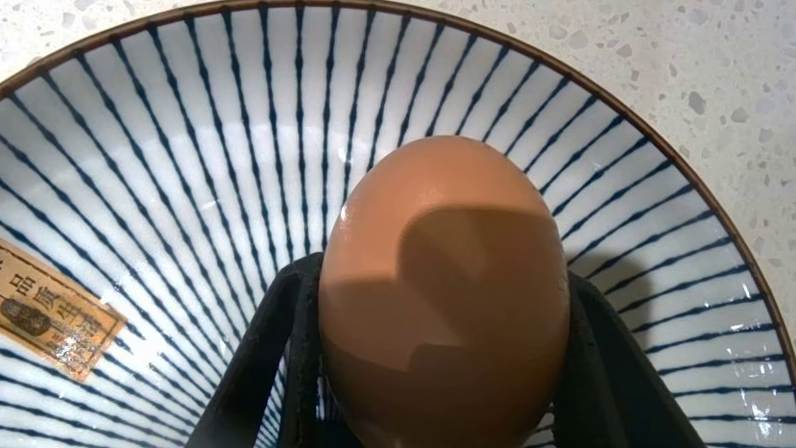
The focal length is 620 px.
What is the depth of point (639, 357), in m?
0.092
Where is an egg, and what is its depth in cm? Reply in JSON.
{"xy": [446, 303], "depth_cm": 8.8}
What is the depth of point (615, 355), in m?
0.094
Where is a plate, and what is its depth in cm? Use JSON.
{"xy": [46, 157], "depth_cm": 10.9}
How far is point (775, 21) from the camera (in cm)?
15.7
